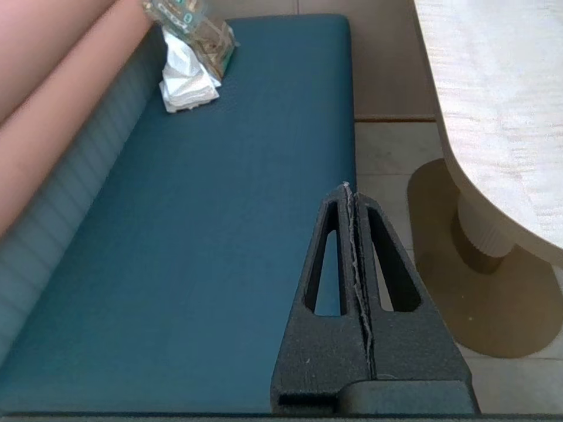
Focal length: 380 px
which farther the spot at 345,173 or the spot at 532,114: The spot at 345,173.
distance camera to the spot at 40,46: 65.4 cm.
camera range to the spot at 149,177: 85.3 cm.
